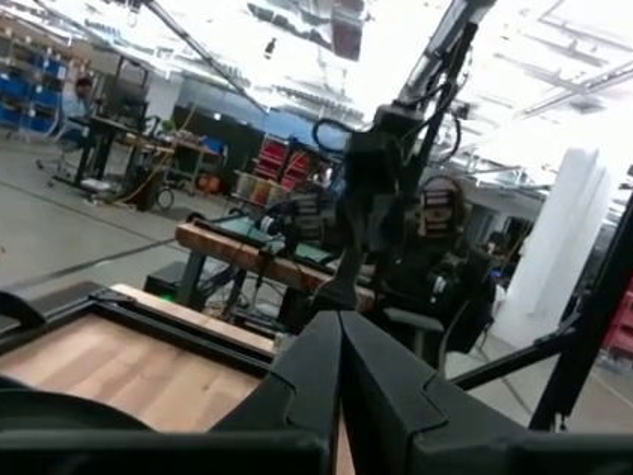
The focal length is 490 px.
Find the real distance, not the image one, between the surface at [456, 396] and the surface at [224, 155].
5.88 metres
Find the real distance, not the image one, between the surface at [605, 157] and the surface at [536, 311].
1.58 metres
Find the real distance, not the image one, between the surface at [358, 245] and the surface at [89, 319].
0.49 metres
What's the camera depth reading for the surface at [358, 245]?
0.51 metres
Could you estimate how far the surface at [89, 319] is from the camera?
0.75 metres
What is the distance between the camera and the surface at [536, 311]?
4.77 metres
